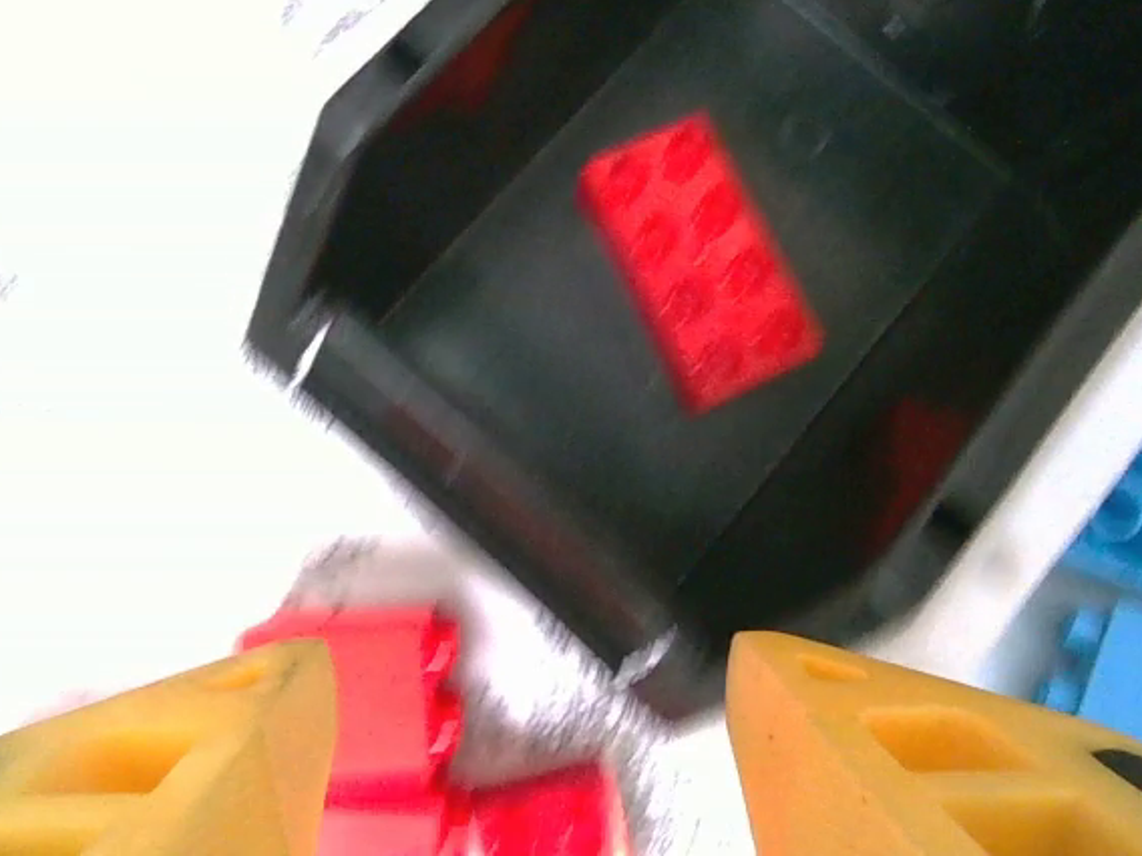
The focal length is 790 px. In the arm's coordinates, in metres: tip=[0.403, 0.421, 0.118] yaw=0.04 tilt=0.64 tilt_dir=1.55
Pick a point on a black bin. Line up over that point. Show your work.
Black bin: at (479, 483)
Where the gripper would land: (512, 601)
Error right in the image ≈ -0.006 m
Error up in the image ≈ 0.026 m
Image right, in the arm's axes = (cos(yaw), sin(yaw)) = (cos(0.04), sin(0.04)) = (0.999, 0.040)
Image up, in the arm's axes = (-sin(yaw), cos(yaw)) = (-0.040, 0.999)
Move = error right × image right + error up × image up = -0.006 × (0.999, 0.040) + 0.026 × (-0.040, 0.999) = (-0.007, 0.026) m
New position = tip + move = (0.403, 0.421) + (-0.007, 0.026) = (0.396, 0.447) m
Distance to move = √((-0.007)² + 0.026²) = 0.027 m
Lined up already (within 0.02 m)? 0.027 ≥ 0.02, so no
